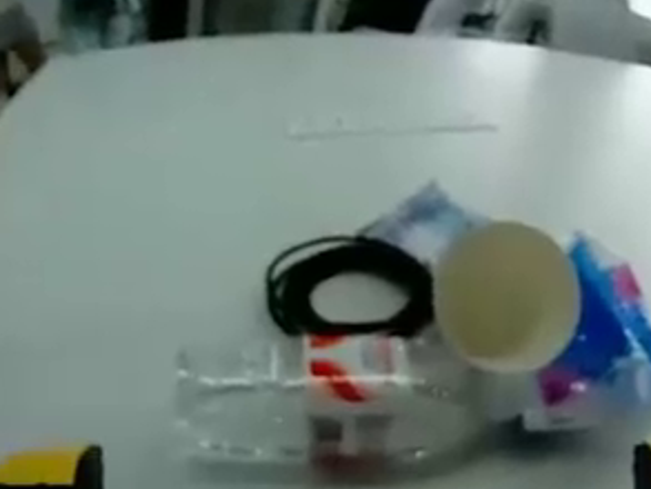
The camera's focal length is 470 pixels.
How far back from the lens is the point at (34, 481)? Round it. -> Close to 8 cm.
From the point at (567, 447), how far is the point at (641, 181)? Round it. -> I'd say 46 cm.
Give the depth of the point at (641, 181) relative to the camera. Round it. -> Roughly 52 cm from the viewpoint.
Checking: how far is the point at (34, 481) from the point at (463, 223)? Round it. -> roughly 36 cm
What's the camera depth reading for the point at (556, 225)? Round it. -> The camera is 41 cm from the point at (556, 225).
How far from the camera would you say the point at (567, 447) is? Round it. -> Depth: 22 cm.
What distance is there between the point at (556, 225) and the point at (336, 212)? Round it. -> Around 21 cm.
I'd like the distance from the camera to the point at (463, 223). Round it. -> The point at (463, 223) sits about 38 cm away.
